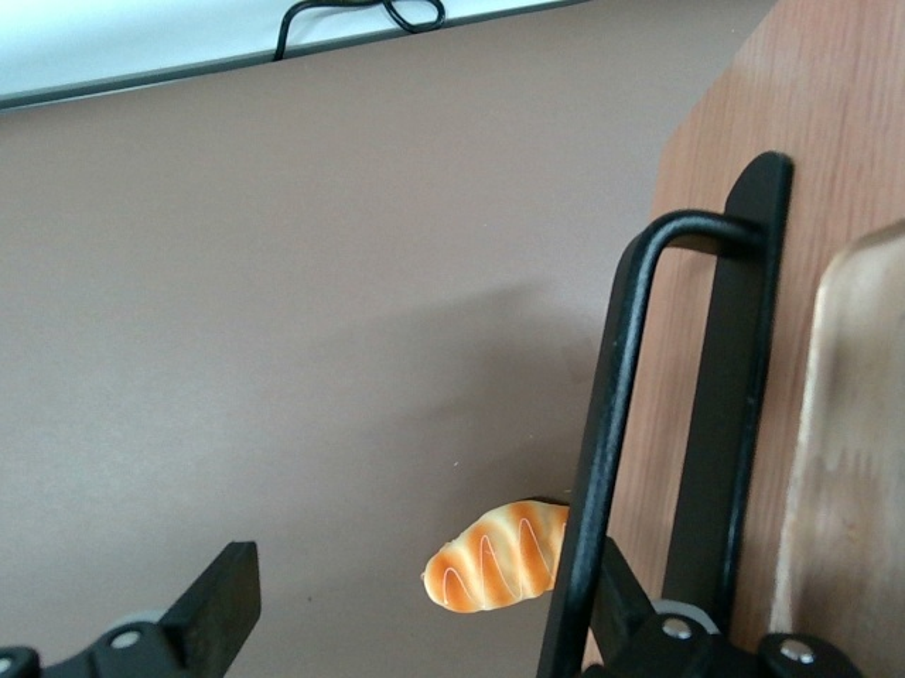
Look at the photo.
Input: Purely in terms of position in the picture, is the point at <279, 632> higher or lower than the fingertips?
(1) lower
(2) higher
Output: 1
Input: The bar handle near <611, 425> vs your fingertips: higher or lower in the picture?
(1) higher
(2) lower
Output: 1
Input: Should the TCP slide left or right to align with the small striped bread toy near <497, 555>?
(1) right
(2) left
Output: 1
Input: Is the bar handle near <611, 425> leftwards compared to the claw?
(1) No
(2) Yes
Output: 1
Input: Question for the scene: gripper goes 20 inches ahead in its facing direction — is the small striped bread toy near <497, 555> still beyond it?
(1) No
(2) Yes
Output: 1
